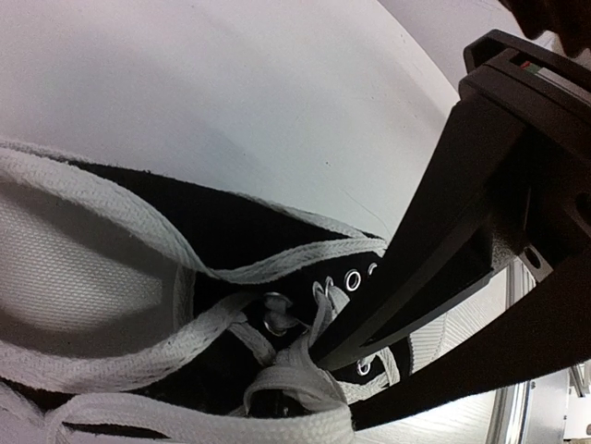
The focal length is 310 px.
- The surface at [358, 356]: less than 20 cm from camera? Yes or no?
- yes
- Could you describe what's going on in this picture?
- A dark gripper reaches in from the right, with its fingers at the laces of a black shoe. The shoe has white laces lying loosely across it and rests on a pale surface.
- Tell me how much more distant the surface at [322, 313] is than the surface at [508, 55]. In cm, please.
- 3.2 cm
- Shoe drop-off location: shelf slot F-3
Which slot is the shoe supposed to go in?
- The shoe should go in slot F-3.
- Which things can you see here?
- I can see a black shoe, its laces, some metal eyelets, a dark gripper and a pale surface.
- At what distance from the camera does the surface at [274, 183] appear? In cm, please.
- 17.5 cm
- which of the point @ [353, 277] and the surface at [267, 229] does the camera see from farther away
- the point @ [353, 277]
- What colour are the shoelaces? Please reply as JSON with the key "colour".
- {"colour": "white"}
